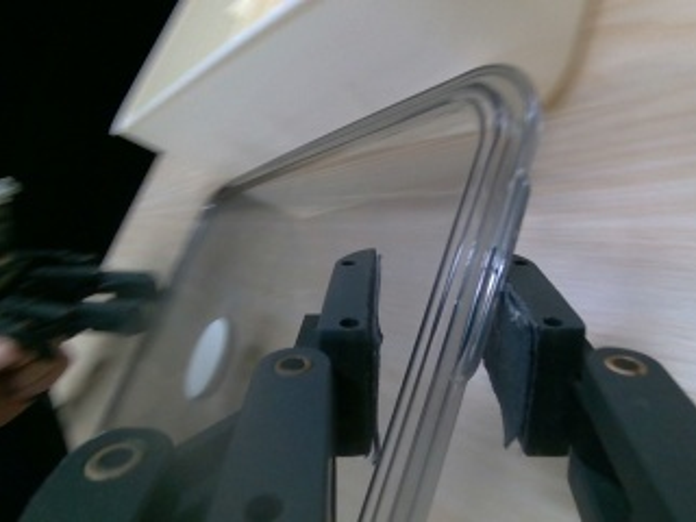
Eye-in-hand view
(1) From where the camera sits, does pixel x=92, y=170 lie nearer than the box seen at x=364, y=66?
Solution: nope
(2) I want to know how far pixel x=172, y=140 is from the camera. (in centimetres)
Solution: approximately 28cm
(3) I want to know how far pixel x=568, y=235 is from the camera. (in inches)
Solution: approximately 5in
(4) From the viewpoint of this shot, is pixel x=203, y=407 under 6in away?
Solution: nope
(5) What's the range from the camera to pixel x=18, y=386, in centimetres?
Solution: approximately 31cm
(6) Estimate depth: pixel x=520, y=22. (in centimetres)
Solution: approximately 11cm
